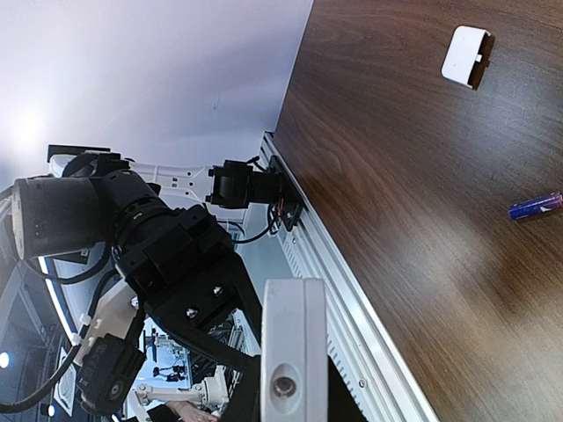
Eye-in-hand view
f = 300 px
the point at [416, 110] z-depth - 27.7 cm
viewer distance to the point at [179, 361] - 310.3 cm
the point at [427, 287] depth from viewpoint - 25.2 cm
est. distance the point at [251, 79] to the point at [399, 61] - 43.1 cm
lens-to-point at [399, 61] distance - 29.9 cm
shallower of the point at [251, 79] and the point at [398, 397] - the point at [398, 397]
